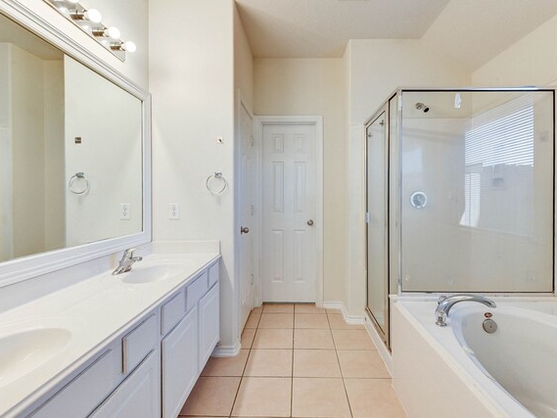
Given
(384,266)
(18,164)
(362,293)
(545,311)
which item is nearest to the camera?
(18,164)

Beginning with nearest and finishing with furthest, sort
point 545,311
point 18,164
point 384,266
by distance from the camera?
1. point 18,164
2. point 545,311
3. point 384,266

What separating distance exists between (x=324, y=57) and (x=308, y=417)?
3108 millimetres

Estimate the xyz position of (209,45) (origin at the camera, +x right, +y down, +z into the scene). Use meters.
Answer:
(-0.50, -1.21, 1.96)

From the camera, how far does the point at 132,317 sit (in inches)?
37.6

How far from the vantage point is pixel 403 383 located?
1451 millimetres

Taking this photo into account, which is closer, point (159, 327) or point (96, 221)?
point (159, 327)

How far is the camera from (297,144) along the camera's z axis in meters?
2.91

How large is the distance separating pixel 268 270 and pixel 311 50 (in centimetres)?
238

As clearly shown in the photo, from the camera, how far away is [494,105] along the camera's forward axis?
1.90m

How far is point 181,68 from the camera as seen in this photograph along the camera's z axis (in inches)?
77.7

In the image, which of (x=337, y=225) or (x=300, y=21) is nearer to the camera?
(x=300, y=21)

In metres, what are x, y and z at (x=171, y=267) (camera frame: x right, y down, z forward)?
(-0.68, 0.38, 1.71)

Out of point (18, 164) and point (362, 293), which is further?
point (362, 293)

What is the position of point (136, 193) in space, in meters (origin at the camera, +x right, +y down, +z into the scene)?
(-0.98, -0.11, 1.86)

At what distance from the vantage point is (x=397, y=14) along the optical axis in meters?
2.15

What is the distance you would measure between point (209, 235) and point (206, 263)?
32cm

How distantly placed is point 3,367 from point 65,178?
32.3 inches

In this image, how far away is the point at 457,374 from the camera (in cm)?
96

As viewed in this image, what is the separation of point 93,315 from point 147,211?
1.08 m

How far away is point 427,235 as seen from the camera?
2.03 meters

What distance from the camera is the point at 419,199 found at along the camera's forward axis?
2008mm

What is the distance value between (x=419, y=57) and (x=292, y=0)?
1.33 meters
